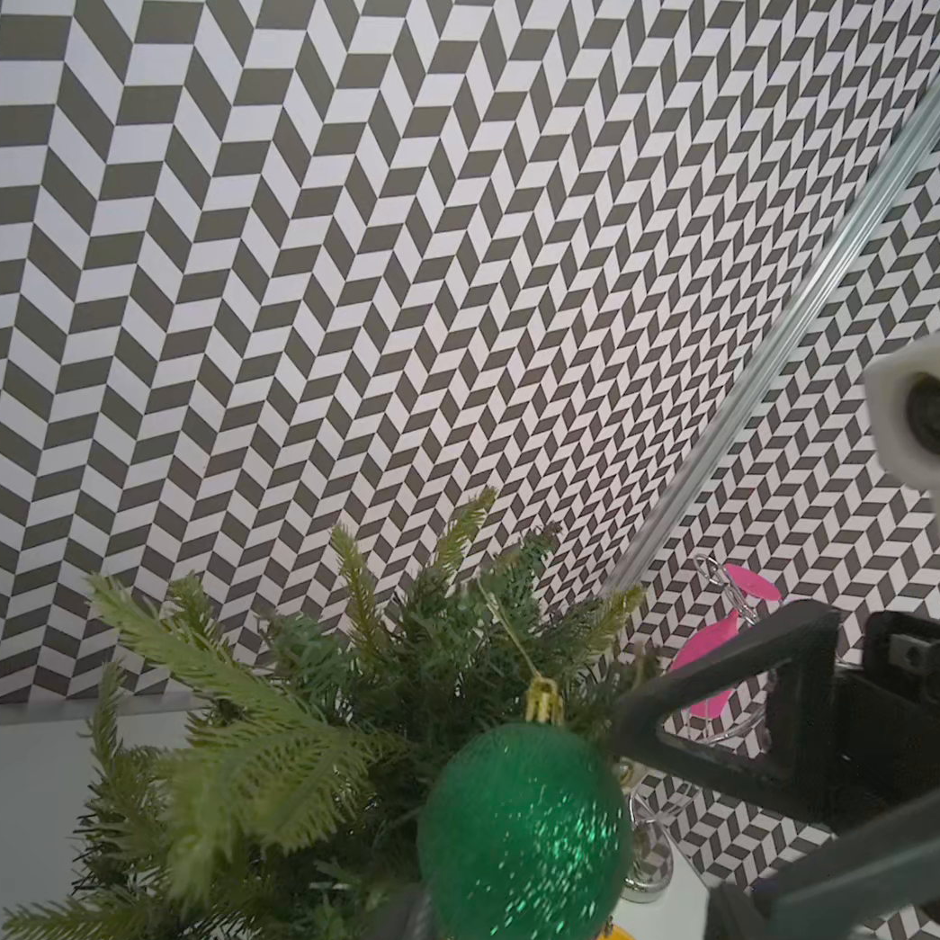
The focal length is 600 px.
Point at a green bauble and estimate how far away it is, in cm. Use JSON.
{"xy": [523, 827], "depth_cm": 15.3}
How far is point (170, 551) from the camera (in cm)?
49.7
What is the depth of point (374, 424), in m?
0.533
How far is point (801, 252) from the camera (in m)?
0.733
